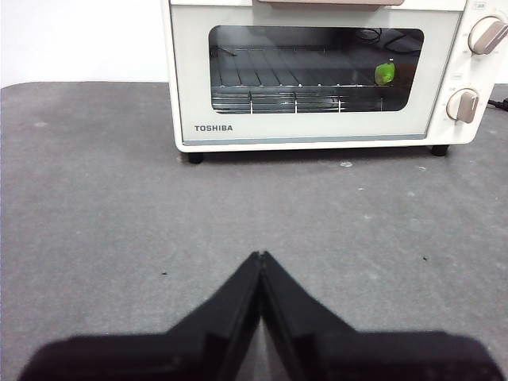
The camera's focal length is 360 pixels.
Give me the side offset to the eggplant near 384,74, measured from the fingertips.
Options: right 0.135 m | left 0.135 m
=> right 0.135 m
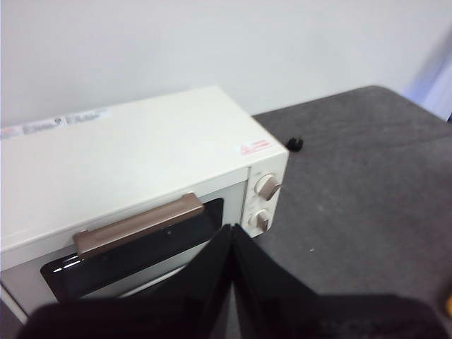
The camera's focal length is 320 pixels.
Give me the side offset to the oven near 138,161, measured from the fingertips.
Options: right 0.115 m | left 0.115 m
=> left 0.115 m
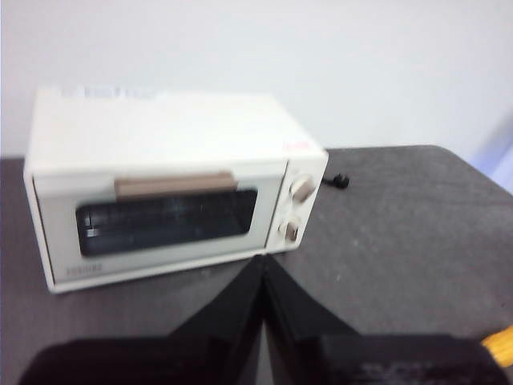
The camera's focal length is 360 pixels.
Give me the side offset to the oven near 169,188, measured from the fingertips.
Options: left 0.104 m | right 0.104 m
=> left 0.104 m
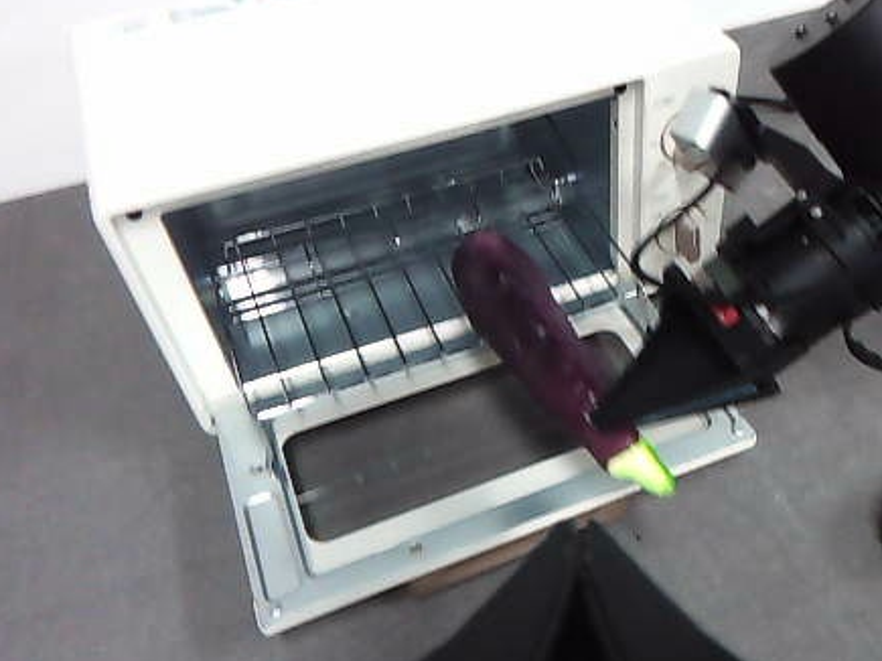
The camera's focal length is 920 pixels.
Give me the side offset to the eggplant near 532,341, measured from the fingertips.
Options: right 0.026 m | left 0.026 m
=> left 0.026 m
